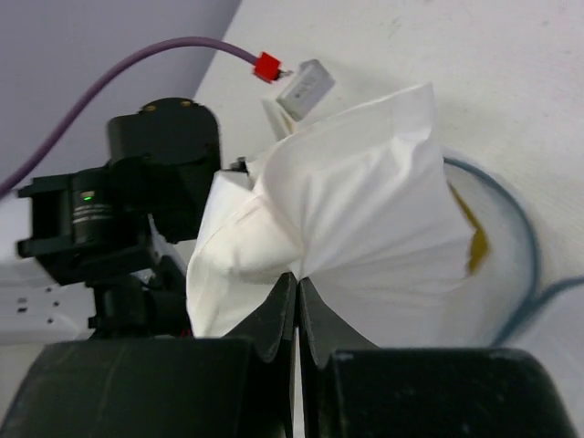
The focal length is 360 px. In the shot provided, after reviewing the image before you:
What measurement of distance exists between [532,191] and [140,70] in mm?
586

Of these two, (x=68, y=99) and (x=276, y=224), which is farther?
(x=68, y=99)

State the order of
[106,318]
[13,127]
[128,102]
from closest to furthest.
[106,318]
[13,127]
[128,102]

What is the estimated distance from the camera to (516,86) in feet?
1.011

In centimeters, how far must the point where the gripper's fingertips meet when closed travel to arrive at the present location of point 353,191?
4.6

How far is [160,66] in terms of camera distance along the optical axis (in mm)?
601

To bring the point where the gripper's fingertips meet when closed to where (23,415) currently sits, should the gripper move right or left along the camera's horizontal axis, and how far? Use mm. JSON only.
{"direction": "left", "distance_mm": 22}

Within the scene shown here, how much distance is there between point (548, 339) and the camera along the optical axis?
10.63 inches

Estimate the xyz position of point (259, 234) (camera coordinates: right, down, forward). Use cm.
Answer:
(-1.6, 0.4, 14.7)

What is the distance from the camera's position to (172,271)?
55.2 cm

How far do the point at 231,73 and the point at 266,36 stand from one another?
80mm

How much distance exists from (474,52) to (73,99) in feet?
1.838

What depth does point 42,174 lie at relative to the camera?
584mm

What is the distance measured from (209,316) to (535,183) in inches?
10.91

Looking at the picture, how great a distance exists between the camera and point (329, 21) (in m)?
0.447

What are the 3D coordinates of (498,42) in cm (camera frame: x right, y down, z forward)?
(18.1, -16.6, 32.2)

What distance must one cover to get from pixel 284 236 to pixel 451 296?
22.8 centimetres

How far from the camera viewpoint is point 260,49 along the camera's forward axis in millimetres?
521

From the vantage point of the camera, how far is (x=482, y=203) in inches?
12.28

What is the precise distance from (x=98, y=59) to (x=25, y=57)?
9.1cm

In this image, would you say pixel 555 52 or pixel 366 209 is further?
pixel 555 52

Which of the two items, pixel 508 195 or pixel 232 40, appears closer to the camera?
pixel 508 195

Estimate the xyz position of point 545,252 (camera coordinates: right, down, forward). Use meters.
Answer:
(0.193, 0.022, 0.279)

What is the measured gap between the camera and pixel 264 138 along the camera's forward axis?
19.23 inches

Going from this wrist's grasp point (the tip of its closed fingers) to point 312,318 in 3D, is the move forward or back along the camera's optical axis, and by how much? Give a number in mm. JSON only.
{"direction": "back", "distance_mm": 56}

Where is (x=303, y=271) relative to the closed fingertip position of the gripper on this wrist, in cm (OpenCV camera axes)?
(0.3, 0.2, 0.5)

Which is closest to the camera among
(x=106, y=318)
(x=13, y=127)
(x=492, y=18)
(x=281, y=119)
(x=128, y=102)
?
(x=281, y=119)
